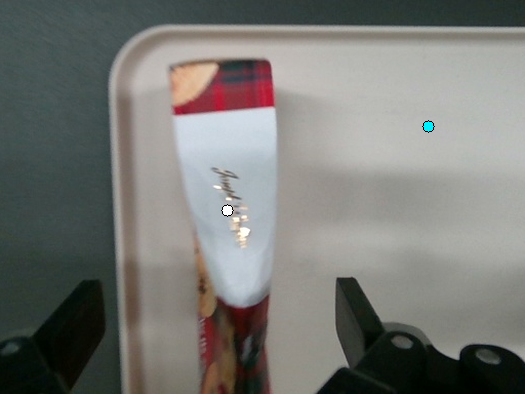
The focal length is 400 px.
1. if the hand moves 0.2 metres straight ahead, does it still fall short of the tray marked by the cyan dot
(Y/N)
N
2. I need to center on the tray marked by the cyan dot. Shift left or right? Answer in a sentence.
Relative to the gripper, the tray marked by the cyan dot is on the right.
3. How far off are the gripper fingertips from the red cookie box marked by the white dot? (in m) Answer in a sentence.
The red cookie box marked by the white dot lies roughly 0.037 metres from the fingertips.
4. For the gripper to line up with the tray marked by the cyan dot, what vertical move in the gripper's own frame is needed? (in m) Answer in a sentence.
In the gripper frame, the vertical correction needed to align with the tray marked by the cyan dot is 0.055 metres up.
